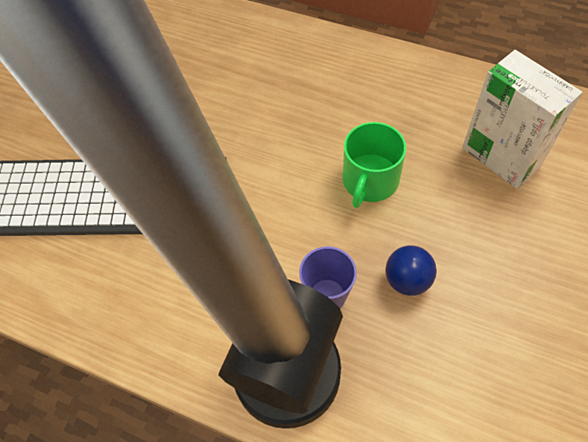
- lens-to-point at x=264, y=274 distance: 48.3cm
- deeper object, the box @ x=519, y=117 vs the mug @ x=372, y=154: the mug
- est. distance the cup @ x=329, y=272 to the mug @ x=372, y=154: 22.1cm
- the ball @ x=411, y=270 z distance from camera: 74.6cm
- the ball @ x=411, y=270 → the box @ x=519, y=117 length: 25.3cm
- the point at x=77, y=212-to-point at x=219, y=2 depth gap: 24.2cm
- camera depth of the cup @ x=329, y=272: 79.5cm
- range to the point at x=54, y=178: 89.7cm
